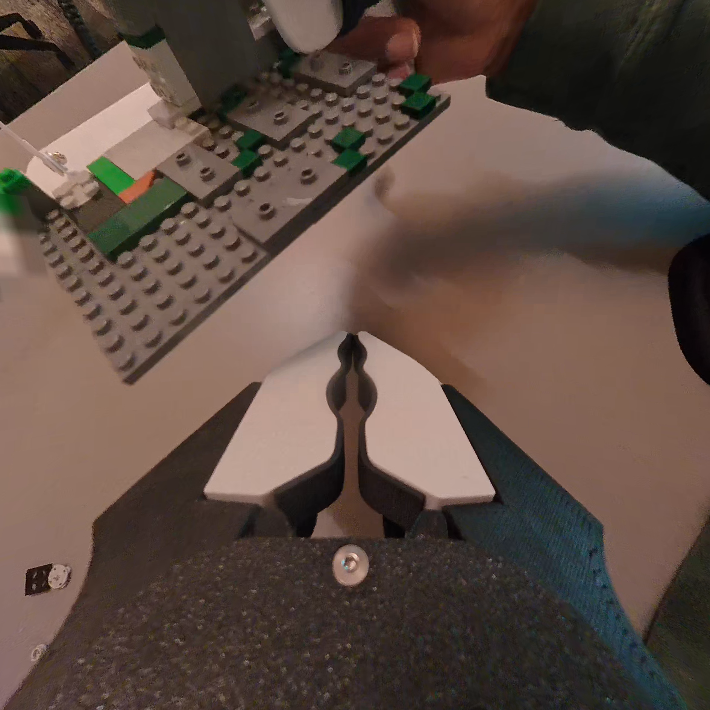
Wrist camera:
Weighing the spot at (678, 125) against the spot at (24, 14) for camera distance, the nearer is the spot at (678, 125).
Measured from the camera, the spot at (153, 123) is 12.1 cm away.
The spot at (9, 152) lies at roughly 33.9 cm from the camera.
